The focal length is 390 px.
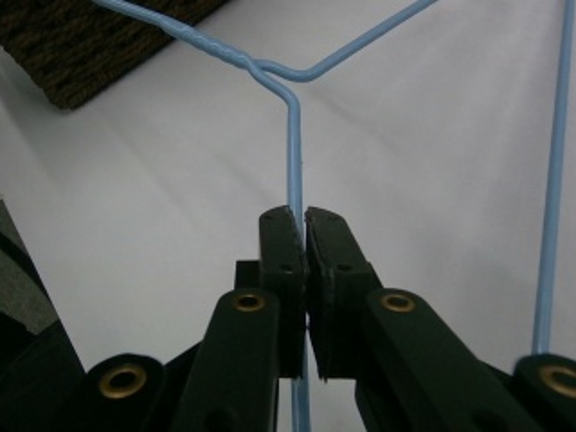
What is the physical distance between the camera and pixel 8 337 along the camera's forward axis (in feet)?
1.312

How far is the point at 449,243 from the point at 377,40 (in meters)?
0.129

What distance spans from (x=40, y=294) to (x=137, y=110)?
0.951 metres

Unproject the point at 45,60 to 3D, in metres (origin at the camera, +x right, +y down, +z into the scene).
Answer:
(-0.141, -0.091, 0.218)

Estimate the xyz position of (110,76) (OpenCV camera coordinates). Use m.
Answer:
(-0.114, -0.090, 0.245)

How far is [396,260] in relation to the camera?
167 mm

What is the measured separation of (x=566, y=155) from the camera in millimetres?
174

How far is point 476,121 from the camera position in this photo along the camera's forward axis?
19.0 cm

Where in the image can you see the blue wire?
(296, 143)

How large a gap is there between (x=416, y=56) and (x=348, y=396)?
0.174 m

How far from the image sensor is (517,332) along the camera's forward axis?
147mm

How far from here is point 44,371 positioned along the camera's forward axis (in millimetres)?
292

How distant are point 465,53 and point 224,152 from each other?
13.7 centimetres

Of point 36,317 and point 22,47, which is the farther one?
point 36,317

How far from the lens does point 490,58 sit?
0.205 m

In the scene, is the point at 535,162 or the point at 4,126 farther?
the point at 4,126

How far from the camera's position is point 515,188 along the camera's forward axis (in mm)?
172
